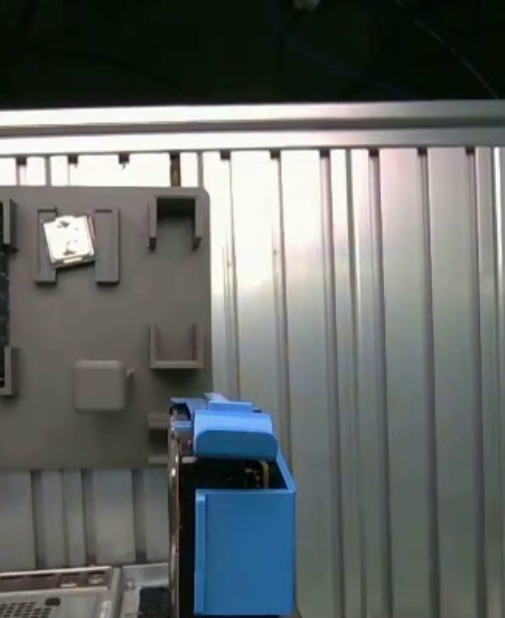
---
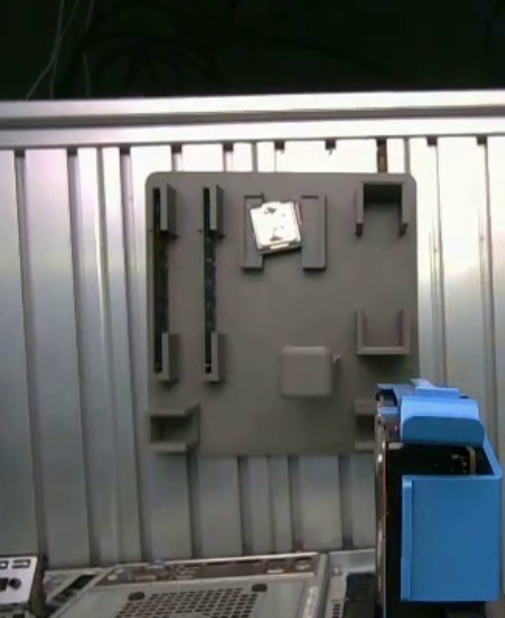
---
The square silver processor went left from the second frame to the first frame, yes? Yes.
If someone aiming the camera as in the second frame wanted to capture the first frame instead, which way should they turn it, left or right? Right.
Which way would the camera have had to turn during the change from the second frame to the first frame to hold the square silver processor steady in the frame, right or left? Left.
